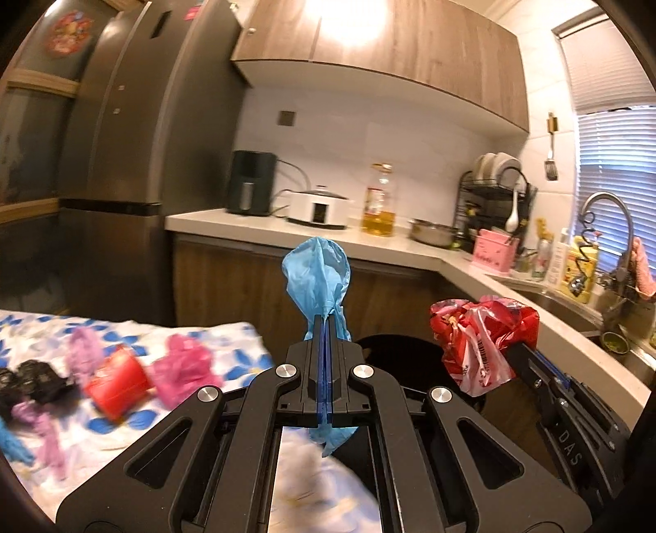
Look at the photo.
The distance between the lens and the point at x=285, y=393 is 7cm.
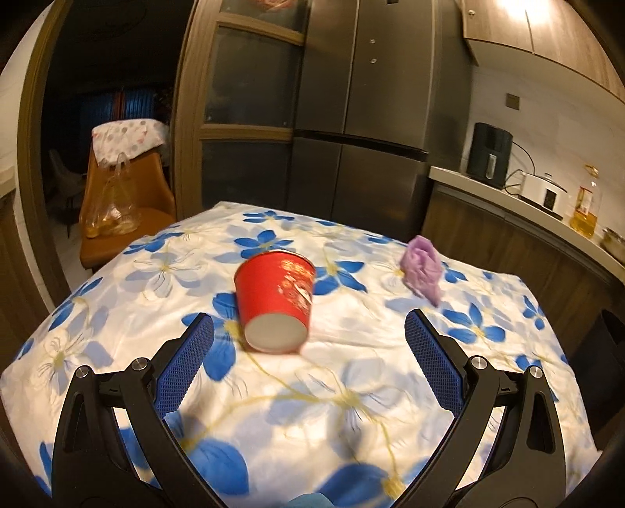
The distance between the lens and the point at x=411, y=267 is 31cm.
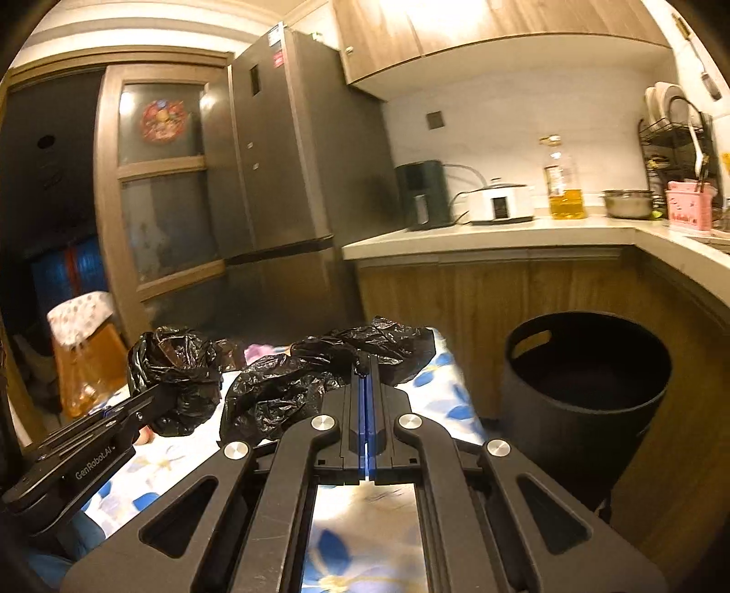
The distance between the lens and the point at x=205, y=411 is 16cm.
